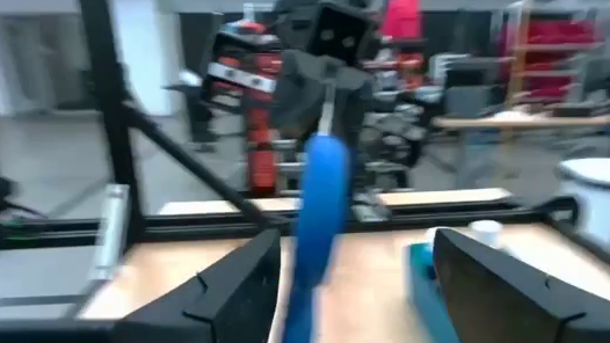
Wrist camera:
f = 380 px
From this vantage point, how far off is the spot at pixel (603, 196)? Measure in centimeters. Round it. 163 centimeters
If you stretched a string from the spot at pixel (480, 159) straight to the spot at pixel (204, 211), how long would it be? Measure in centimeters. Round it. 324 centimeters
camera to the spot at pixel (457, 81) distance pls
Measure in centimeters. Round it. 211 centimeters
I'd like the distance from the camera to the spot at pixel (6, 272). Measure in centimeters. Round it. 215 centimeters
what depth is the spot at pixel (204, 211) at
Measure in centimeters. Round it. 74 centimeters
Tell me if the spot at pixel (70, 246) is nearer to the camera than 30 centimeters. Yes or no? no
